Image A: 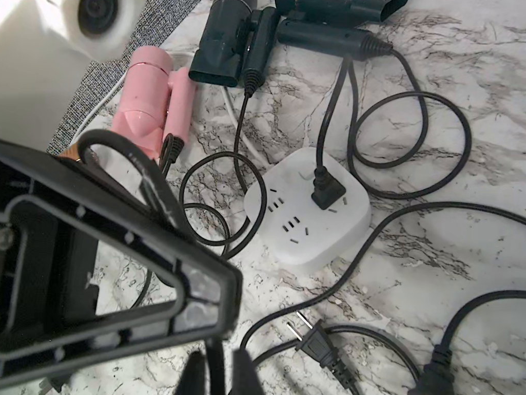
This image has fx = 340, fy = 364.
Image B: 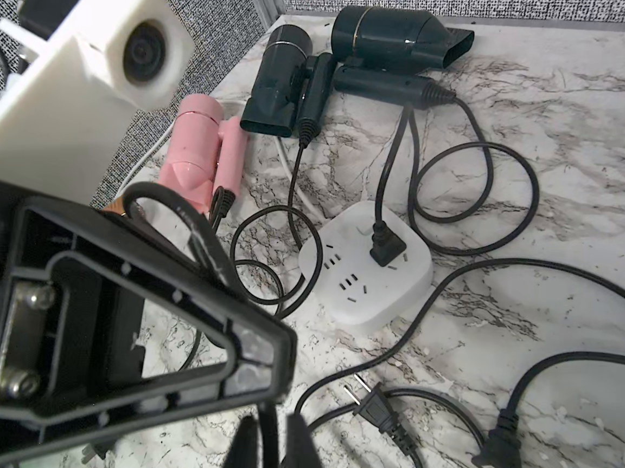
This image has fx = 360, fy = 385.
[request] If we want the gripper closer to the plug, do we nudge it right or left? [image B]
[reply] Right
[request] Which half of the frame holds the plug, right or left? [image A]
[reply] Right
